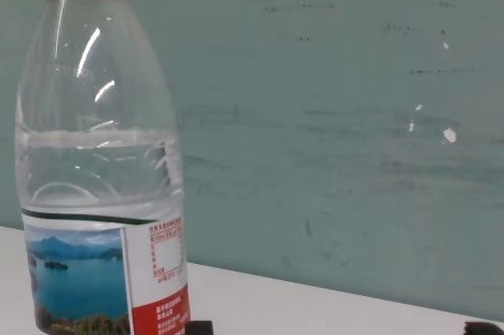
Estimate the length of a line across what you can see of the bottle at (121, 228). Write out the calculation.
Real span ~ 5.9 cm
Opposite edges: (25, 234), (182, 225)
Span in pixels = sqrt((182 - 25)**2 + (234 - 225)**2) = 157 px
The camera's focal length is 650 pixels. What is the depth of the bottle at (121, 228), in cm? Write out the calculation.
Distance from the camera = focal length * real span / span in pixels = 650 * 5.9 / 157 = 24.4 cm
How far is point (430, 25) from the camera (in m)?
0.43
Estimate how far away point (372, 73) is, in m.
0.47
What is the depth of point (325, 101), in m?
0.49
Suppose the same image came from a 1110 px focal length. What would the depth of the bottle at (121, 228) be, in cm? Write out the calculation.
Distance from the camera = focal length * real span / span in pixels = 1110 * 5.9 / 157 = 41.7 cm
